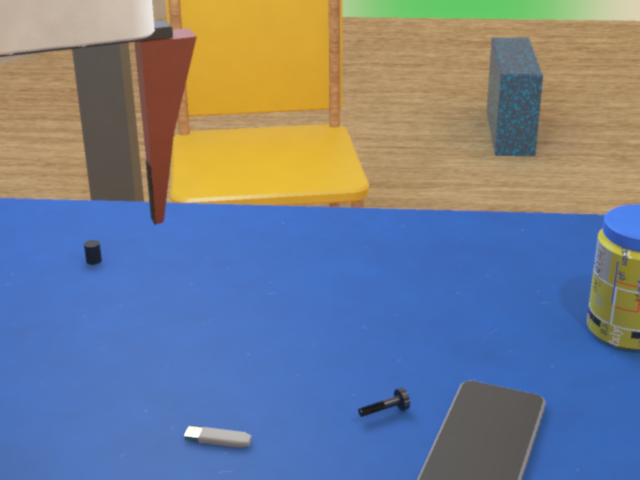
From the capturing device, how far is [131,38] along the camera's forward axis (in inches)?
19.09

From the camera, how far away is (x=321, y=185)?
2.21m

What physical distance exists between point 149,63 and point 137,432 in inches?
16.16

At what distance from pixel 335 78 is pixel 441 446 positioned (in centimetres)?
176.9

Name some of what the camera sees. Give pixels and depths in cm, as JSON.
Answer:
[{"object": "plug", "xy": [218, 437], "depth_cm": 81.1}, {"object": "cap", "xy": [92, 252], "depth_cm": 108.2}]

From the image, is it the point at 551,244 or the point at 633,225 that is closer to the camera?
the point at 633,225

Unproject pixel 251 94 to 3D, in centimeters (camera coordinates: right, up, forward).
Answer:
(-17.0, 36.1, 247.9)

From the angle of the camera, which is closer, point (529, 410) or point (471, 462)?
point (471, 462)

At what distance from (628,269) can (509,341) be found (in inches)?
5.15

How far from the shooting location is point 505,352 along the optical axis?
0.93 m

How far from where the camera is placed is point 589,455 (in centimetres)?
79.8

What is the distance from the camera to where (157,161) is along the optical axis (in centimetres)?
53.7

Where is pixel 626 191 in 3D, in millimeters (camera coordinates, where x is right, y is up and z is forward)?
(1004, 159, 3275)

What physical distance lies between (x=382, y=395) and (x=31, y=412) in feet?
0.99

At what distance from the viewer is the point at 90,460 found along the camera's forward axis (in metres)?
0.80

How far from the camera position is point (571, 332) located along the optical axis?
37.78 inches

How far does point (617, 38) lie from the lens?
486.9 cm

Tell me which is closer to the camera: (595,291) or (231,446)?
(231,446)
